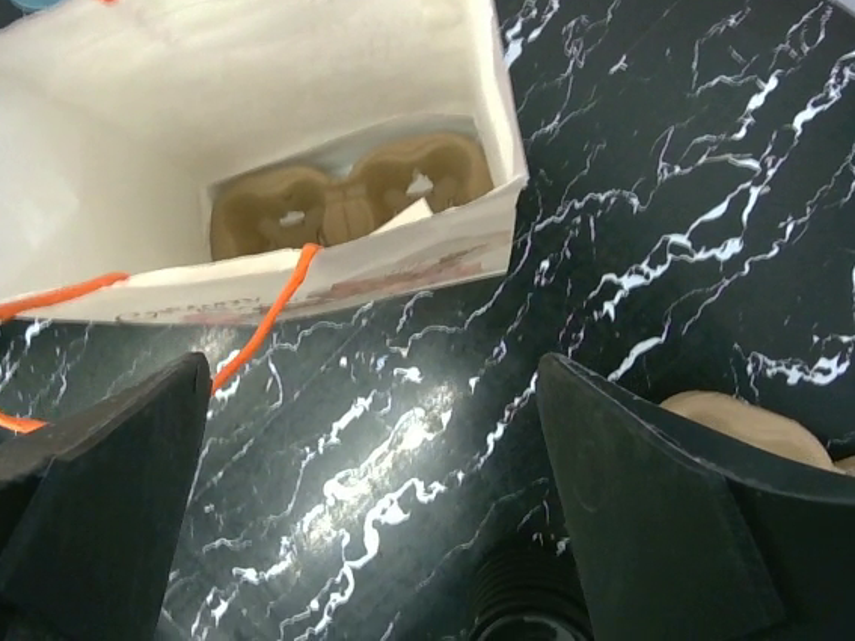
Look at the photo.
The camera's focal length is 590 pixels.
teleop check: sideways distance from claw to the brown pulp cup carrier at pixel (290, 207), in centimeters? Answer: 6.6 centimeters left
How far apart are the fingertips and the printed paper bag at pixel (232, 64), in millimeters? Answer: 218 millimeters
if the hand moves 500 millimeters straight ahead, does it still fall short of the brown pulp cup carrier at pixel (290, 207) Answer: no
